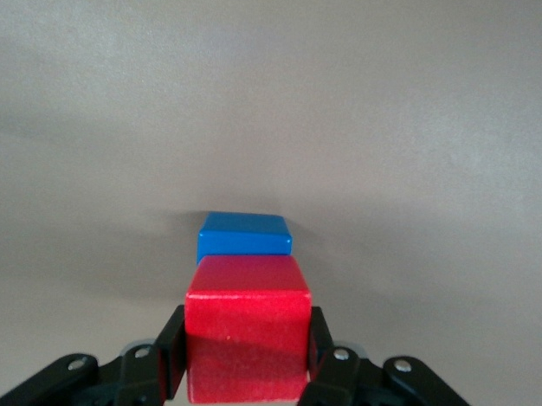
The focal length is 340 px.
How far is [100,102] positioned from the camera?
0.651 feet

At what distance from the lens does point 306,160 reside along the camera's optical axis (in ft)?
0.70

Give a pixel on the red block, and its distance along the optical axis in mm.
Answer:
(246, 328), 130 mm

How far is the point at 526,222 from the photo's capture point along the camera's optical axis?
0.23 metres

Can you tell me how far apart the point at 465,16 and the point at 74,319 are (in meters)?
0.32

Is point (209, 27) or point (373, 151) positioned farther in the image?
point (373, 151)

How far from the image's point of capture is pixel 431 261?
233 mm

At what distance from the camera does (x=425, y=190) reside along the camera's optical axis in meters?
0.22

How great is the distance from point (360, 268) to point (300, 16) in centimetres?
16.6

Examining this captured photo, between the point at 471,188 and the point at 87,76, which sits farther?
the point at 471,188

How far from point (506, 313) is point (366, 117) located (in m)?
0.18

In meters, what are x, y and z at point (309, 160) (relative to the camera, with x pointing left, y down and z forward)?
(-0.025, -0.027, 0.214)

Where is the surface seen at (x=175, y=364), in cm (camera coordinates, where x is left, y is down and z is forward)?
(3.8, 6.4, 13.2)

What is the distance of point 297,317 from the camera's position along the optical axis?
5.14 inches

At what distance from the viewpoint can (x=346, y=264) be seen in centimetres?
22.9

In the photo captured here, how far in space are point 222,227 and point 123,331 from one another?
0.11 m

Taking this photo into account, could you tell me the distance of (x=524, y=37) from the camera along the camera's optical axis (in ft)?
0.69

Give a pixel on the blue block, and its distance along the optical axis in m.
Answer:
[246,235], 0.174 m

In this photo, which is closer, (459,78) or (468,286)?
(459,78)
